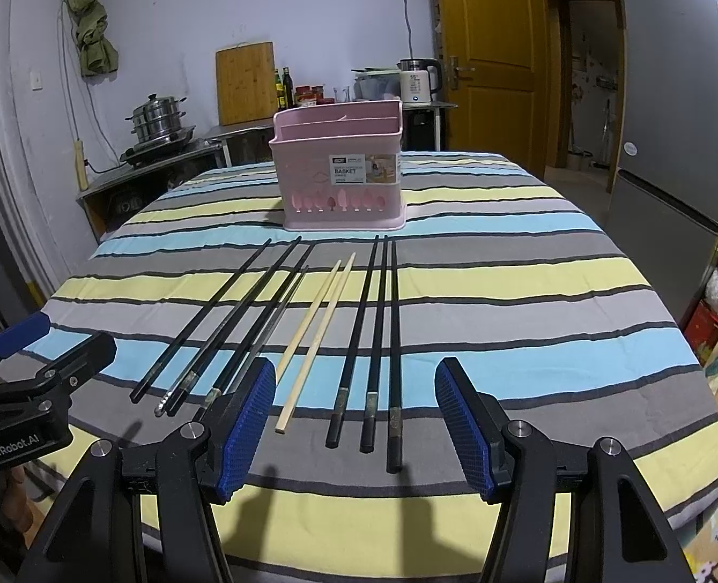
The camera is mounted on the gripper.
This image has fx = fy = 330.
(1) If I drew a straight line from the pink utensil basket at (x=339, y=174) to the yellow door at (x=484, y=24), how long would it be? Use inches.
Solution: approx 68.5 inches
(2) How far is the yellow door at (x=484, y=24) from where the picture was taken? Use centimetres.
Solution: Approximately 124.7 centimetres.
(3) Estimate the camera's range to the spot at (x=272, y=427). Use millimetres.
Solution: 183 millimetres or so.
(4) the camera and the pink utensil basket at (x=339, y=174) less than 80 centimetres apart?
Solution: Yes
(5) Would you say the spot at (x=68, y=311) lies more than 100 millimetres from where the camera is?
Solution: Yes
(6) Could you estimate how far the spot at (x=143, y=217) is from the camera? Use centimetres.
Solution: I'd say 49.5 centimetres.
